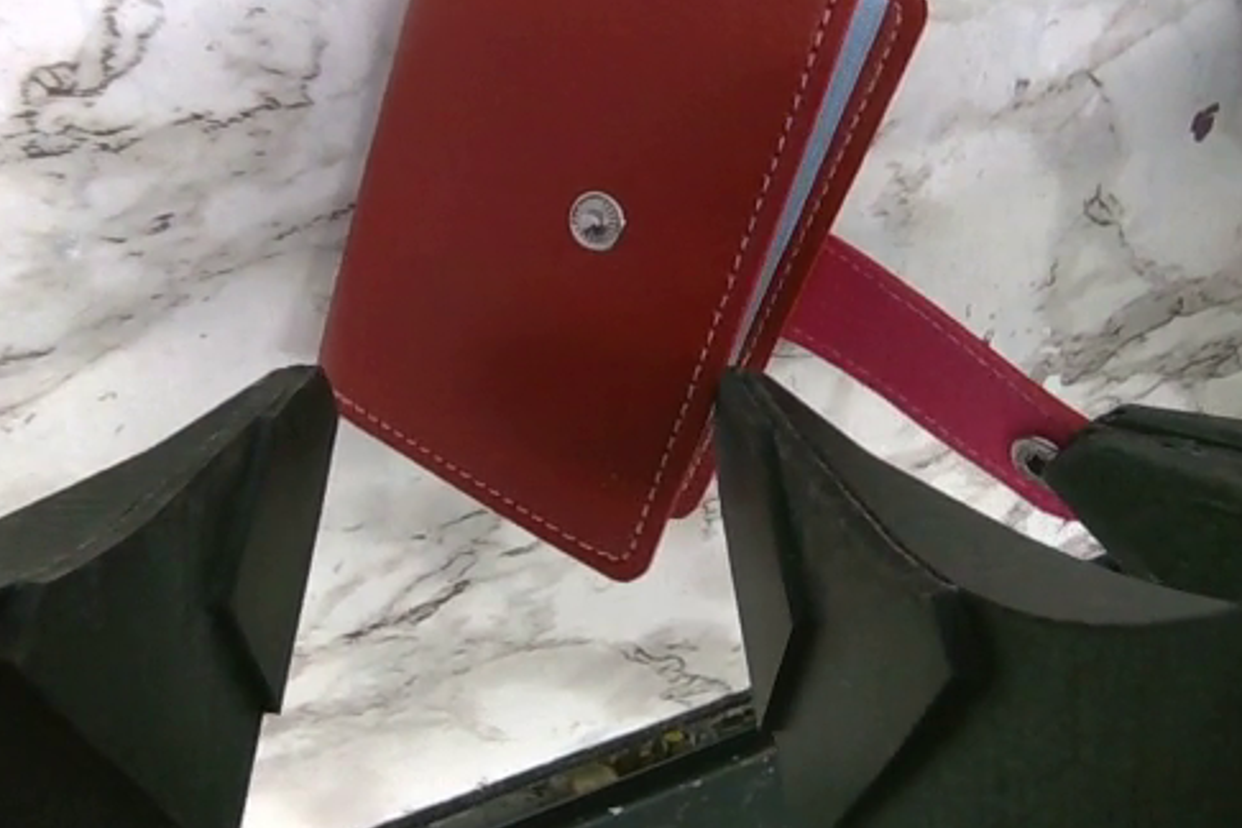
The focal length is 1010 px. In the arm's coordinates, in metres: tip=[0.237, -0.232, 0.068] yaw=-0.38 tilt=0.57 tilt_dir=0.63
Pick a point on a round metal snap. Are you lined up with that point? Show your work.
Round metal snap: at (594, 215)
Where the gripper would land: (499, 359)
Gap right in the picture ≈ 0.014 m
Gap up in the picture ≈ 0.024 m
Picture right, in the arm's axes = (cos(yaw), sin(yaw)) = (cos(-0.38), sin(-0.38)) = (0.929, -0.371)
Picture up, in the arm's axes = (-sin(yaw), cos(yaw)) = (0.371, 0.929)
Move = gap right × picture right + gap up × picture up = 0.014 × (0.929, -0.371) + 0.024 × (0.371, 0.929) = (0.022, 0.017) m
Goal = tip + move = (0.237, -0.232) + (0.022, 0.017) = (0.259, -0.215) m
Distance to move = √(0.022² + 0.017²) = 0.028 m
Lined up (within 0.02 m)? 0.028 ≥ 0.02, so no
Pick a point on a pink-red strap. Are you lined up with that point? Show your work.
Pink-red strap: at (854, 318)
Where the gripper would land: (499, 359)
Gap right in the picture ≈ 0.058 m
Gap up in the picture ≈ 0.003 m
Picture right, in the arm's axes = (cos(yaw), sin(yaw)) = (cos(-0.38), sin(-0.38)) = (0.929, -0.371)
Picture up, in the arm's axes = (-sin(yaw), cos(yaw)) = (0.371, 0.929)
Move = gap right × picture right + gap up × picture up = 0.058 × (0.929, -0.371) + 0.003 × (0.371, 0.929) = (0.055, -0.019) m
Goal = tip + move = (0.237, -0.232) + (0.055, -0.019) = (0.292, -0.251) m
Distance to move = √(0.055² + (-0.019)²) = 0.058 m
Lined up (within 0.02 m)? 0.058 ≥ 0.02, so no
